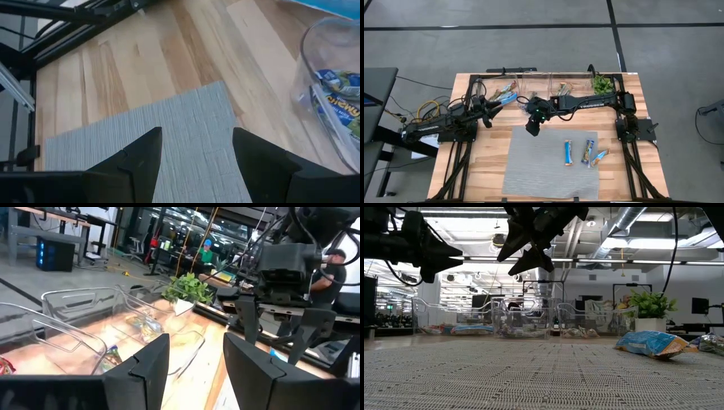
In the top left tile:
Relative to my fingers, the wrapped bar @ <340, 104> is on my right.
